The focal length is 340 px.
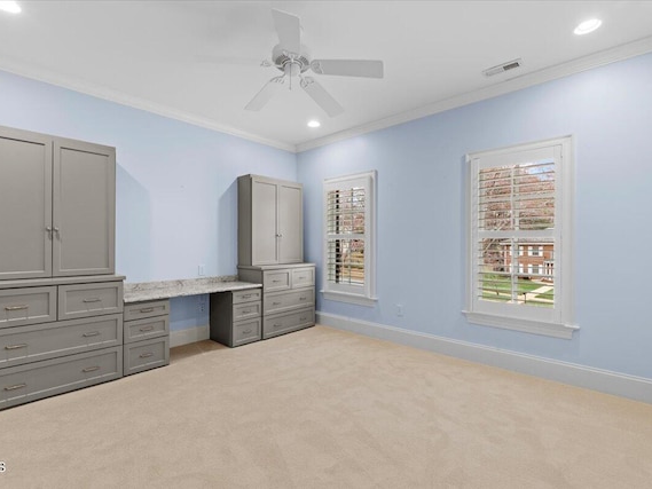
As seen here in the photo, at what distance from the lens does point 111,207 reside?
3201 millimetres

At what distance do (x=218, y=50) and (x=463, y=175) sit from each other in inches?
105

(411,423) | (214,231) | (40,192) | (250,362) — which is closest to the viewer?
(411,423)

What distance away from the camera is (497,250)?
334 centimetres

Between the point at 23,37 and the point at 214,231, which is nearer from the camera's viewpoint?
the point at 23,37

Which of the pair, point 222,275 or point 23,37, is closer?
point 23,37

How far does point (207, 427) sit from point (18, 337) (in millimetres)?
1696

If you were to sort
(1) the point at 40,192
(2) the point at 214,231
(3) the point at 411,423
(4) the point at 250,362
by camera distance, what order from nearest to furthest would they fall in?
(3) the point at 411,423 → (1) the point at 40,192 → (4) the point at 250,362 → (2) the point at 214,231

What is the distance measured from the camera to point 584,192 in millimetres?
2860

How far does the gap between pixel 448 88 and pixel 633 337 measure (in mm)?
2769

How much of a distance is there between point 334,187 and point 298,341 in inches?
87.9

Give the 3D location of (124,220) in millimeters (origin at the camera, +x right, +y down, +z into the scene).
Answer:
(-2194, -262, 3741)

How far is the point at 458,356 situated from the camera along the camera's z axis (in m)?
3.62

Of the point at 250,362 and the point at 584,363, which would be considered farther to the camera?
the point at 250,362

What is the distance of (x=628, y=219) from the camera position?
2673mm

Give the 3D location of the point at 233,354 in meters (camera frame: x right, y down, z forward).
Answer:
(-1.04, 1.24, 3.82)

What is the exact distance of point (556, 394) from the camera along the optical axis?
8.98ft

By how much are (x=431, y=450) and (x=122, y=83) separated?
4.15 metres

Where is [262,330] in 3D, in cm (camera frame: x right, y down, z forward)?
(-81, 110, 437)

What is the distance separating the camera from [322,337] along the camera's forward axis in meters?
4.46

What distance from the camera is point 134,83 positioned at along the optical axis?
3424 millimetres

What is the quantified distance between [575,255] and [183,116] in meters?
4.47

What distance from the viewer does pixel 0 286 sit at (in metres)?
2.57
